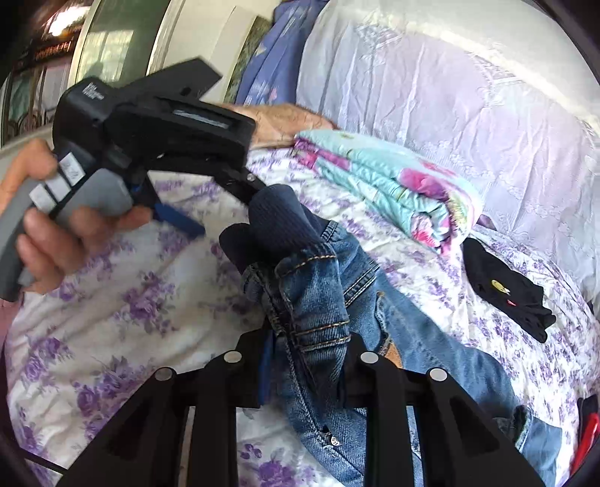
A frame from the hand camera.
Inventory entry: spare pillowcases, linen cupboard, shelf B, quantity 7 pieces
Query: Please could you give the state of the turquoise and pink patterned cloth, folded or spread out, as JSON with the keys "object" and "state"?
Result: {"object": "turquoise and pink patterned cloth", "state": "folded"}
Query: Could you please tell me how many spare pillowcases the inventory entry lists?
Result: The entry lists 7 pieces.
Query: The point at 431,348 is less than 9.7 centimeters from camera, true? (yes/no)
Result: no
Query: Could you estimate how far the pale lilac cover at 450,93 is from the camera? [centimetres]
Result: about 49.4 centimeters
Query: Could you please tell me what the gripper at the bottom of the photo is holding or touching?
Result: A blue denim garment
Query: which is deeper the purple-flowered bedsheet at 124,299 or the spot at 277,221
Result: the purple-flowered bedsheet
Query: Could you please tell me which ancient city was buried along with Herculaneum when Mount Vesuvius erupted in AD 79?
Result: Pompeii
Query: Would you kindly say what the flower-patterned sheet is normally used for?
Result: It is normally used to cover a mattress or bed.
